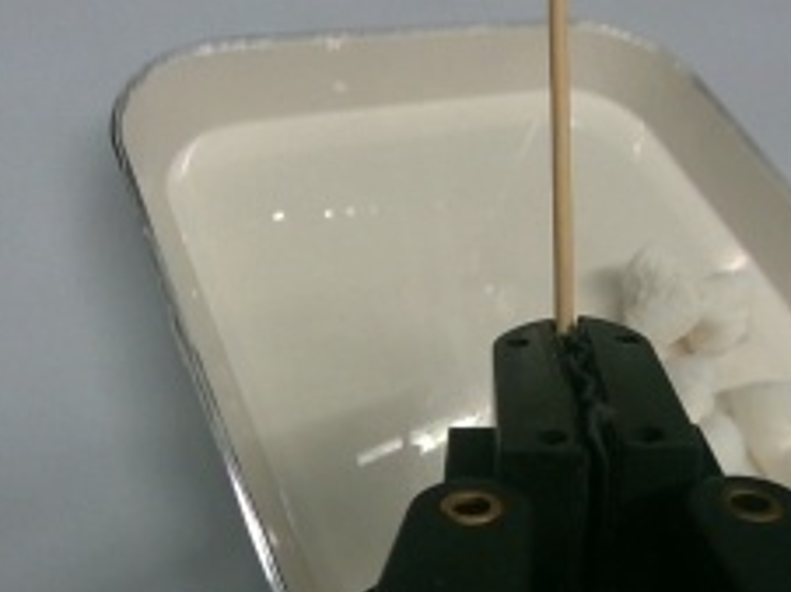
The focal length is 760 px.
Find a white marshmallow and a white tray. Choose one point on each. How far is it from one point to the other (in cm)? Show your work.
White marshmallow: pixel (659, 288), depth: about 16.5 cm
White tray: pixel (337, 159), depth: about 18.4 cm
Difference across the image: about 8.1 cm
Depth difference = 18.4 - 16.5 = 1.9 cm
Distance = sqrt(difference across the image^2 + depth difference^2) = sqrt(8.1^2 + 1.9^2) = 8.3 cm
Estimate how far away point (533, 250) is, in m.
0.18
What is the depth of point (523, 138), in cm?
20.7
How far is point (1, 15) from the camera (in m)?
0.19
